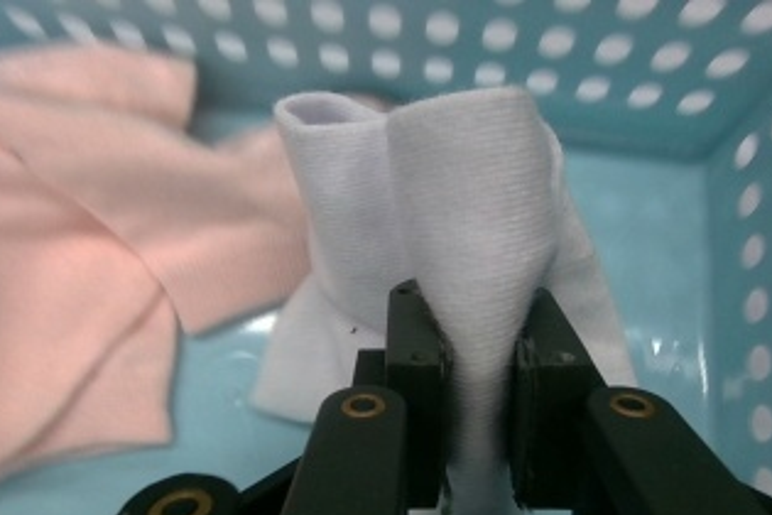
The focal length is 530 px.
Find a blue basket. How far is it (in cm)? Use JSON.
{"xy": [753, 165], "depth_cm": 14.6}
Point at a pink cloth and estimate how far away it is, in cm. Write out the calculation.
Location: (94, 226)
Endpoints: (106, 47), (106, 450)
Size in the image = 450 - 47 = 403 px
Actual size ≈ 11.0 cm
Depth = focal length × actual size / size in the image = 530 × 11.0 / 403 = 14.5 cm
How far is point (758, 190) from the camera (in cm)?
14.3
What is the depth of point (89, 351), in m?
0.144
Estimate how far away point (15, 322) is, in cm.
14.5
